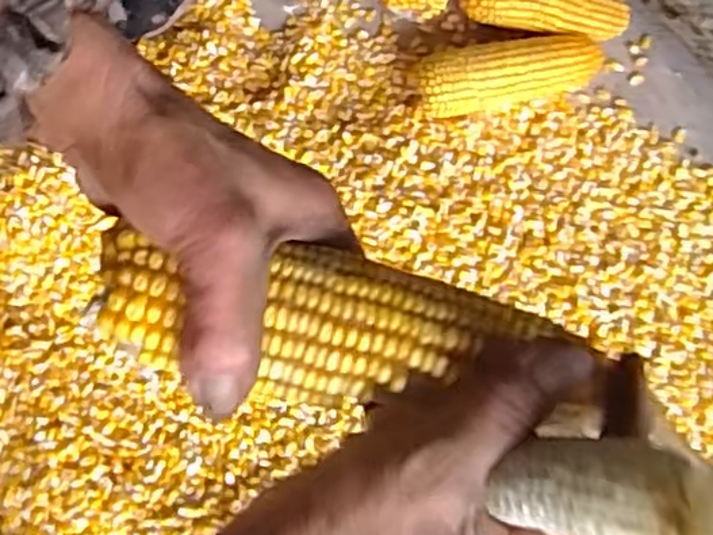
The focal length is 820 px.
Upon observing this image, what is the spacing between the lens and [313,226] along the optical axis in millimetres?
285

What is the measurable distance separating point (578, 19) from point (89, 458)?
1.866 ft

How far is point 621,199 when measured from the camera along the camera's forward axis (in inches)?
30.70

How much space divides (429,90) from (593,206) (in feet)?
0.619

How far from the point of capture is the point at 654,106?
0.798 metres

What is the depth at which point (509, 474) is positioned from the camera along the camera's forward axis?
259 mm

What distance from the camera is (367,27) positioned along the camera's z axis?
0.755 metres

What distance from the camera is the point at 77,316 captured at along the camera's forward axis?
703 millimetres

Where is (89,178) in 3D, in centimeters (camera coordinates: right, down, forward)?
(-9.2, -3.1, 27.1)

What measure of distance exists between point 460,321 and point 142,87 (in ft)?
0.425

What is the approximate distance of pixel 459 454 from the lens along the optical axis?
0.258m

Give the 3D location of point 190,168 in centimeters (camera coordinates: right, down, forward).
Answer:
(-5.2, -3.1, 24.6)

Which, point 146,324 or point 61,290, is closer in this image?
point 146,324

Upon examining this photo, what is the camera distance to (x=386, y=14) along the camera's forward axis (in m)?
0.755

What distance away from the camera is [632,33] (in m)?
0.793

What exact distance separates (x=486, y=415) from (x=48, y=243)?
0.523 m

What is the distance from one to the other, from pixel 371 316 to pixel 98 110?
0.363ft

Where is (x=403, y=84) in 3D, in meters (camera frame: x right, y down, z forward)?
(0.042, -0.170, 0.746)

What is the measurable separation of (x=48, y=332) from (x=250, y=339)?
0.499 meters
